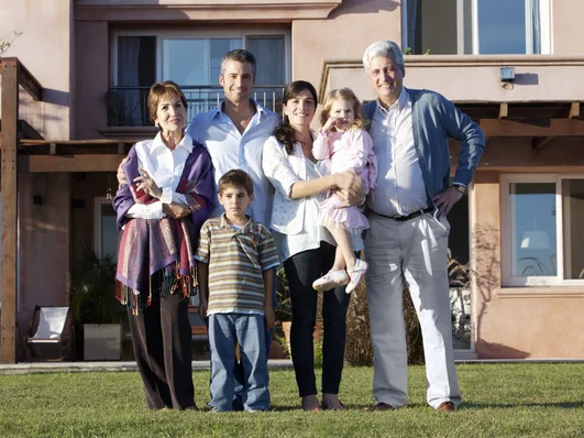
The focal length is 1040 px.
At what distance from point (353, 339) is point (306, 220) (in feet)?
22.1

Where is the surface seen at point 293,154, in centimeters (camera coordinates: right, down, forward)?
(1, -38, 612)

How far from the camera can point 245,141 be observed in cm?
631

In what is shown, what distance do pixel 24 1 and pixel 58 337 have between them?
5.29 meters

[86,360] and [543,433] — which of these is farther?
[86,360]

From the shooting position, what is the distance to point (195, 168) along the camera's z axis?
6184mm

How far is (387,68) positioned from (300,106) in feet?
1.81

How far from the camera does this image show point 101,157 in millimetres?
14552

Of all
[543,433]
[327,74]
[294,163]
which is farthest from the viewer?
[327,74]

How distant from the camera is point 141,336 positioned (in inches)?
245

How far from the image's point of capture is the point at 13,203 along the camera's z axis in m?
14.0

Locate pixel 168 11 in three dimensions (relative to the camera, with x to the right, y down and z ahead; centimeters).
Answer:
(-196, -330, 1649)

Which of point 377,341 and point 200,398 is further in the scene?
point 200,398

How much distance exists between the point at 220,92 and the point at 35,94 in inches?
116

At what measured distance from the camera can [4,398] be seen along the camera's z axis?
827cm

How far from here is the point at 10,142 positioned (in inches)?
556

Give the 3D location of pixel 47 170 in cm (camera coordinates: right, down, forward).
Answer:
(-342, -69, 1448)

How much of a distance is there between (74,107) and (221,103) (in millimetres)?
10336

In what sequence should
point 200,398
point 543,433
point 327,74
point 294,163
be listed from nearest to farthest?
point 543,433 → point 294,163 → point 200,398 → point 327,74

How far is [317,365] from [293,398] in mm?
5212

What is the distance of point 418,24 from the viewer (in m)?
16.5

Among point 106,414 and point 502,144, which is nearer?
point 106,414

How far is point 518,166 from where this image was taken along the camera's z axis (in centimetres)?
1512
